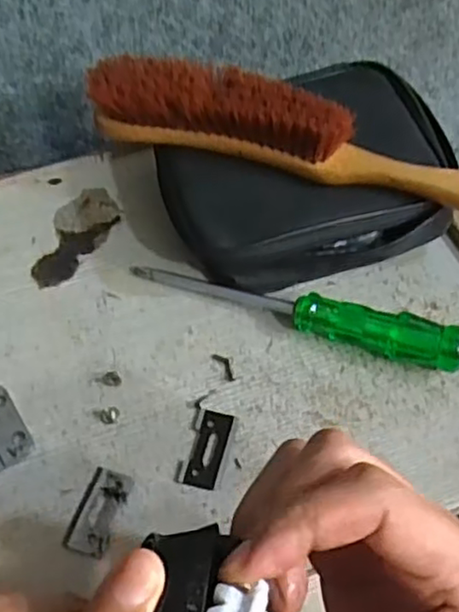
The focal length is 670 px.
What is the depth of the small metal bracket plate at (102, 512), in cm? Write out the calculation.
Endpoints: (114, 471), (80, 554)
Actual size ≈ 4.3 cm
Apparent size = √((114 - 80)² + (554 - 471)²) = 90 px
Depth = focal length × actual size / apparent size = 670 × 4.3 / 90 = 32.0 cm
